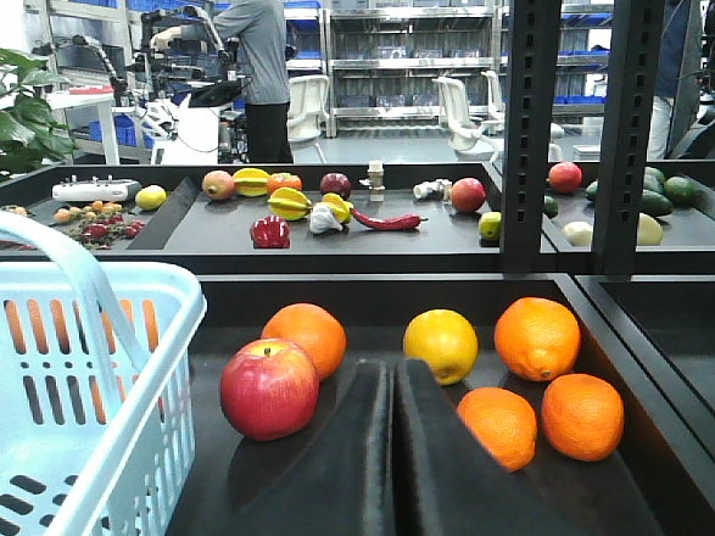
Operator: By how much, and which way, is the basket at pixel (111, 384) off to the side of the gripper?
Robot: It comes to 20.6 cm left.
Operator: how far ahead along the gripper direction is the basket at pixel (111, 384)
Robot: About 28.2 cm, forward only.
